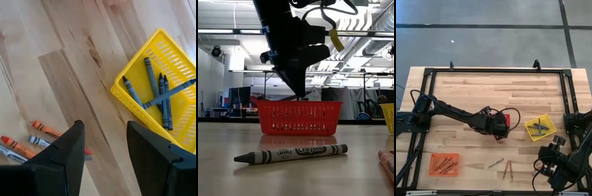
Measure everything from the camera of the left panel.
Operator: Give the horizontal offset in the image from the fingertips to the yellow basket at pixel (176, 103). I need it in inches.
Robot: right by 5.3
